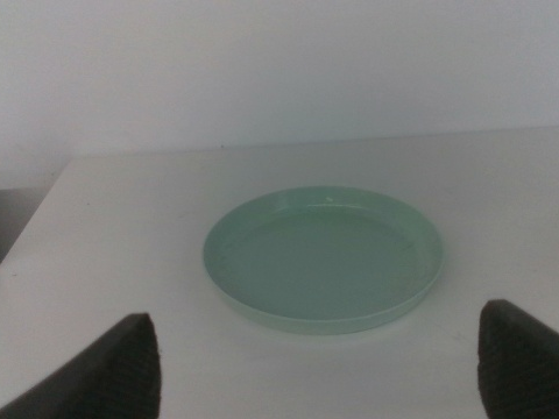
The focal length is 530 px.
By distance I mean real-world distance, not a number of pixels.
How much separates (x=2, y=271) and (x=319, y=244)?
255 mm

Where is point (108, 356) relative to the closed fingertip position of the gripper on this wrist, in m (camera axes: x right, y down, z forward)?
(-0.041, -0.003, -0.023)

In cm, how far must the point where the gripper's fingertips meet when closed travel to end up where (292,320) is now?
22.5

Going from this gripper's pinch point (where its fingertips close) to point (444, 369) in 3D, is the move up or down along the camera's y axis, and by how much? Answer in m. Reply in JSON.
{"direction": "down", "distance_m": 0.067}

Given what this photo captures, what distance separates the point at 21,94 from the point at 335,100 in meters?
0.346

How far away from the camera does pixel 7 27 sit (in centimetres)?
56.2

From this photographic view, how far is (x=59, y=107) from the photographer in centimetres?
60.5

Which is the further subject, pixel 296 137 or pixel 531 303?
pixel 296 137

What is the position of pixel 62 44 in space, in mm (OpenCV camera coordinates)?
(-227, -173, 572)

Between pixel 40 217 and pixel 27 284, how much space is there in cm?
11.4

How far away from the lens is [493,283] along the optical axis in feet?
1.252

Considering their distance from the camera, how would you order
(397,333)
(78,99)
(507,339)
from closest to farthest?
(507,339), (397,333), (78,99)

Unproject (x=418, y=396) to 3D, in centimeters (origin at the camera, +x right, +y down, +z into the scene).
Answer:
(7.9, 10.7, 29.7)

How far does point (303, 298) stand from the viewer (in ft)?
1.234

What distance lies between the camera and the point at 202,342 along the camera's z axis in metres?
0.350

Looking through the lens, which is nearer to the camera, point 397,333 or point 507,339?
point 507,339

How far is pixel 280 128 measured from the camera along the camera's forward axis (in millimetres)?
624

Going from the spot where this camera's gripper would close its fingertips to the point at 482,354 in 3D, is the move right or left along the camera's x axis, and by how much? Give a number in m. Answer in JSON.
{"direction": "right", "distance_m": 0.033}

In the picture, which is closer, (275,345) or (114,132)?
(275,345)

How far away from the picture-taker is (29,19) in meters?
0.559

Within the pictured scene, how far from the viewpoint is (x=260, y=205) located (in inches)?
18.63

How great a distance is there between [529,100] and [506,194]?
0.589 feet

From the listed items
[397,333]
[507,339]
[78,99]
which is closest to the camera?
[507,339]

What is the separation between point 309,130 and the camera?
0.626 meters

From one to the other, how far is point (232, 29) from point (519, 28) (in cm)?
31.6

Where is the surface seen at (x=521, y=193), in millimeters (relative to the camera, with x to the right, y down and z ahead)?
(233, -15, 498)

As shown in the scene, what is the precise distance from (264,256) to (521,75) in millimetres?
389
